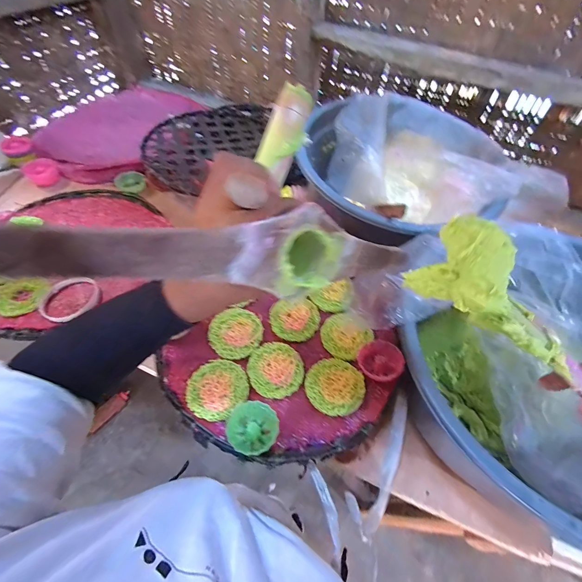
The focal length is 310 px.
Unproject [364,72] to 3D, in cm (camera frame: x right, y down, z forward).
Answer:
(22.0, -64.5, 88.6)

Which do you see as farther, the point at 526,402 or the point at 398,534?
the point at 398,534

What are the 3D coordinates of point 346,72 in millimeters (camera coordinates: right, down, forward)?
(171, -661, 910)

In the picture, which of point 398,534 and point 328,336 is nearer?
point 328,336

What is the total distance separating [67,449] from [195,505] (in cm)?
12.4

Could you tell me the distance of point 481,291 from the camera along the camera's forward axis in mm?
191

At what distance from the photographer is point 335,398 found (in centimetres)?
41.9

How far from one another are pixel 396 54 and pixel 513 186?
0.464 meters

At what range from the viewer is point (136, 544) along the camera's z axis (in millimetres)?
231

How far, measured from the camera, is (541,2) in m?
0.641

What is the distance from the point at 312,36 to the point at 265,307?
750 millimetres

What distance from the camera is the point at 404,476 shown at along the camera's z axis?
0.442 meters

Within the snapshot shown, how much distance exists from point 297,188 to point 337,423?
1.600 feet

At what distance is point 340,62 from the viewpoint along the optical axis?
90.0 centimetres

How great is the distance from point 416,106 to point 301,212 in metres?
0.651

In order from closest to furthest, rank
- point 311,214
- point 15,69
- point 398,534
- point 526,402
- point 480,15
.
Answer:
point 311,214 → point 526,402 → point 480,15 → point 15,69 → point 398,534

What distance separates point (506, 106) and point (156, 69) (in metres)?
1.160

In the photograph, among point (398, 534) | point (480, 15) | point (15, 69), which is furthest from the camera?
point (398, 534)

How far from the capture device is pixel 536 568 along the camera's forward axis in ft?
3.438

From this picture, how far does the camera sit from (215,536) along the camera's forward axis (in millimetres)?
272

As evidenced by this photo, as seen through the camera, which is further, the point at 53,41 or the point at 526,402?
the point at 53,41

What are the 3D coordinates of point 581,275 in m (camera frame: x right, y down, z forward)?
(0.439, -0.024, 0.447)

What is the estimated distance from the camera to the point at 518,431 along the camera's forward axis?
0.413 metres
